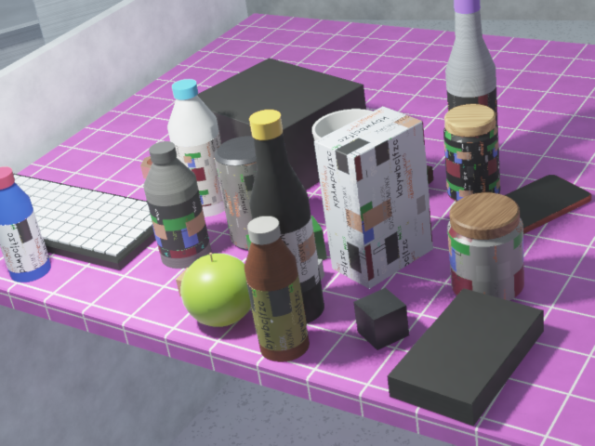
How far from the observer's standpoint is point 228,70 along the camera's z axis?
5.612ft

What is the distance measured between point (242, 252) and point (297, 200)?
22.1 centimetres

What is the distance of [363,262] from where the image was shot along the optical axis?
112.5cm

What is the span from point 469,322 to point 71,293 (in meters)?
0.470

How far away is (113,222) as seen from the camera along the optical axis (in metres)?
1.303

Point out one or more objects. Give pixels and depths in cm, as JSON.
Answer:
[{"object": "keyboard", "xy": [89, 222], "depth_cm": 131.1}, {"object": "bottle", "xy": [275, 293], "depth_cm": 100.8}]

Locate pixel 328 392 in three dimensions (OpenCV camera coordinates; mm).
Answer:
(30, 165, 1019)

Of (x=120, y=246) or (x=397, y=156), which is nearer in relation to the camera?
(x=397, y=156)

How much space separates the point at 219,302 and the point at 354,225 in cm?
16.4

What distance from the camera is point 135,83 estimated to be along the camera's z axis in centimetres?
171.1

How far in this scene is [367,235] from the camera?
1.107 meters

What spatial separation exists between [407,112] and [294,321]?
21.57 inches

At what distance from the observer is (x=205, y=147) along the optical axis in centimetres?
127.1

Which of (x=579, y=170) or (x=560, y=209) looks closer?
(x=560, y=209)

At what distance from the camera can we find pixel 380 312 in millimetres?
1037

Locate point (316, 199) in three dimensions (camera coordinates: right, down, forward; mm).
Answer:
(24, -30, 1319)

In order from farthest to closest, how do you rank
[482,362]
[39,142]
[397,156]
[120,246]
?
[39,142] > [120,246] > [397,156] > [482,362]

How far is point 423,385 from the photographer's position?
3.131 ft
